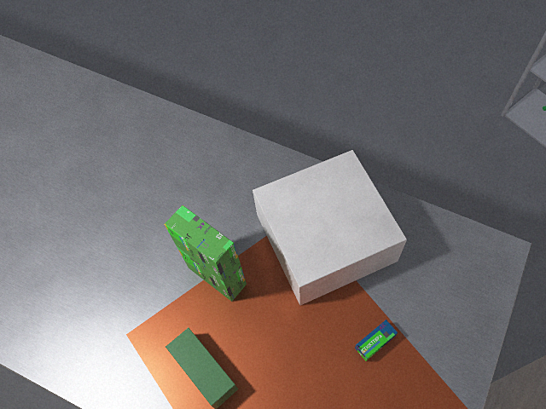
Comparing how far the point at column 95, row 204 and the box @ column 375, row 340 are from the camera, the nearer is the box @ column 375, row 340.
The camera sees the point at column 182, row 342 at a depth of 776 millimetres.
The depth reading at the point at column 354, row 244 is 779 millimetres.
